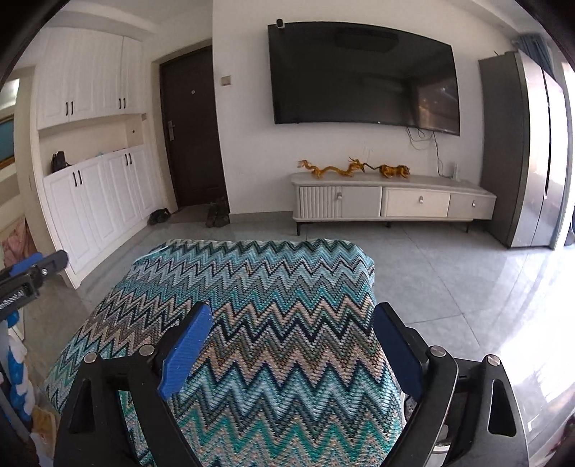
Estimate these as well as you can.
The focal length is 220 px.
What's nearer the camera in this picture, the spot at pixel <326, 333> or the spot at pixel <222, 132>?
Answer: the spot at pixel <326, 333>
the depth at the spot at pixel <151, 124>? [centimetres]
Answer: ~191.0 cm
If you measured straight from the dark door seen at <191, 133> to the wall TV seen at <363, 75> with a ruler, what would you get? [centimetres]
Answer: ~193.2 cm
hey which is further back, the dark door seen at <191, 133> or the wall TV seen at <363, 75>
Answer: the dark door
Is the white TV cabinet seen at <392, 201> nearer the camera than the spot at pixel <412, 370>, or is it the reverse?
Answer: the spot at pixel <412, 370>
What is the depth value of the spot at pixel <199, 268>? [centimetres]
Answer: ~49.8 cm
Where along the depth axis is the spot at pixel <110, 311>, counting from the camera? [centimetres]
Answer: ~35.1 cm
